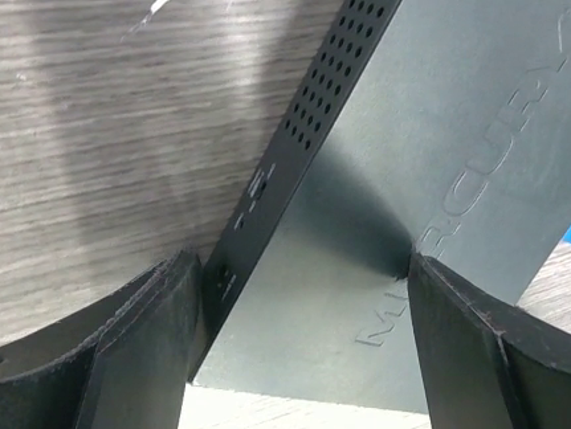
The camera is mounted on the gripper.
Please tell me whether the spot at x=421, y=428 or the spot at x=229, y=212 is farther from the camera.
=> The spot at x=421, y=428.
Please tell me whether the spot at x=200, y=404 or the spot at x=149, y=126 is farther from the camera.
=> The spot at x=200, y=404.
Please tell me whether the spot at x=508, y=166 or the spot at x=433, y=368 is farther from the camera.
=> The spot at x=508, y=166.
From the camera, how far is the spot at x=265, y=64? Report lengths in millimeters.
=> ~134 mm.
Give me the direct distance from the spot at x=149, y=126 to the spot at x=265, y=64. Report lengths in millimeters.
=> ~34 mm.
